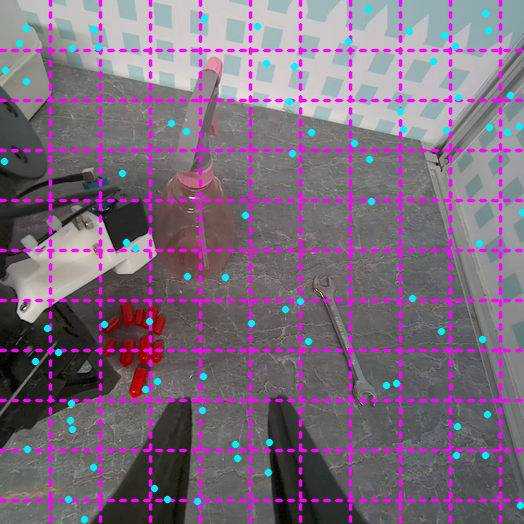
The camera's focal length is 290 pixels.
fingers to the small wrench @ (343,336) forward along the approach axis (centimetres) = 19.1
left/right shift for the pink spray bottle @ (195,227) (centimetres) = 3.5 left
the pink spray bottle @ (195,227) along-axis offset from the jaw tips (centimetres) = 19.7
